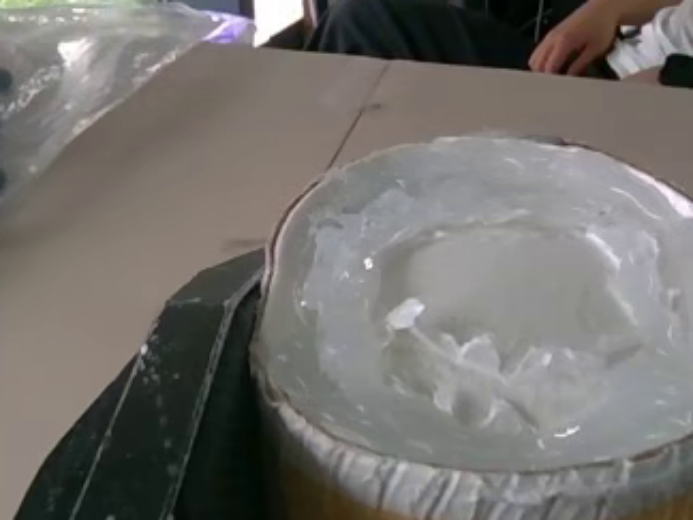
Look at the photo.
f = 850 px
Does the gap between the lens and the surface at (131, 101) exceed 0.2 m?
Yep.
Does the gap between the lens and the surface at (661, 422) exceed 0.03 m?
Yep.
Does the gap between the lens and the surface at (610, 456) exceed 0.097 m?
Nope.
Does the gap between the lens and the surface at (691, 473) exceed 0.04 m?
Yep.
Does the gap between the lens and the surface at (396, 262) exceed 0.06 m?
Yep.
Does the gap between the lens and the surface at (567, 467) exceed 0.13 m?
Nope.
